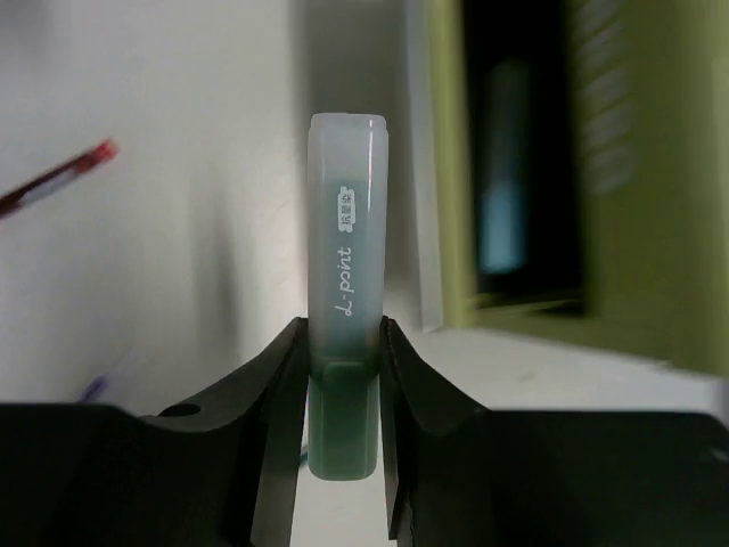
**If I'm looking through this camera, how far away is the spot at (x=483, y=318)? A rough figure will do.**
0.30 m.

**In the actual world, the spot at (x=42, y=320) is how far from the spot at (x=483, y=318)? A rough figure will do.**
0.27 m.

**In three-dimensional space, how far apart are the spot at (x=338, y=128) and the spot at (x=131, y=285)? A rough figure will do.**
0.20 m.

**Now find how far the spot at (x=177, y=19) is from the spot at (x=226, y=421). A rough figure will do.**
0.31 m.

